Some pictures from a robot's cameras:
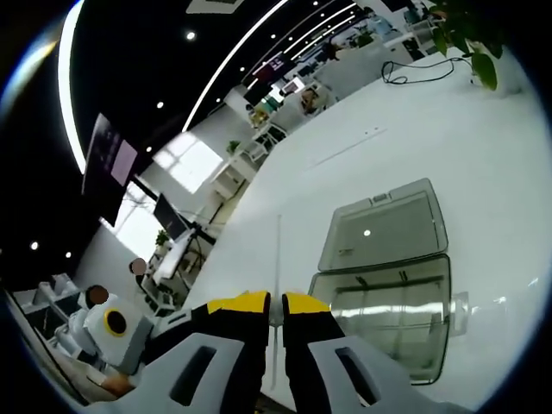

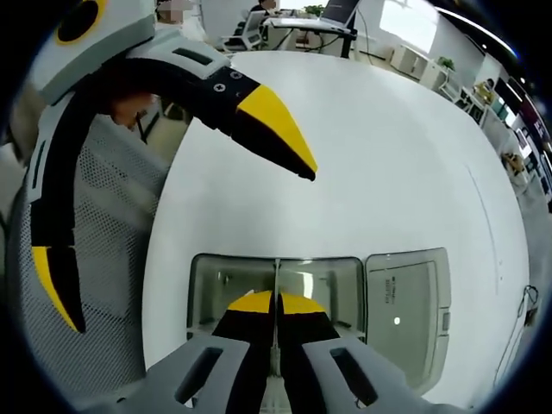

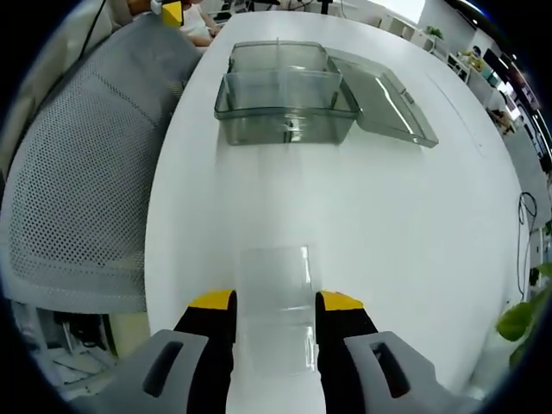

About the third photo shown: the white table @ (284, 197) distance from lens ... 15cm
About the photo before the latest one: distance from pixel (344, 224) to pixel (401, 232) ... 7cm
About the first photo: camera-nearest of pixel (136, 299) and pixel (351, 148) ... Pixel (351, 148)
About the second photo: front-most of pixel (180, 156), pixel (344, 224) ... Pixel (344, 224)
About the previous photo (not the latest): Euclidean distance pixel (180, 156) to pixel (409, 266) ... 29cm
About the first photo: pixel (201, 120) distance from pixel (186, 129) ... 61cm
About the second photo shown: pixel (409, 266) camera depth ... 13cm
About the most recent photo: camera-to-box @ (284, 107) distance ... 12cm
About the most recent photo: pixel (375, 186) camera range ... 15cm
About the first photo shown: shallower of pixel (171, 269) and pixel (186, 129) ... Pixel (171, 269)
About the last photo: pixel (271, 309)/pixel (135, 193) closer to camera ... Pixel (271, 309)
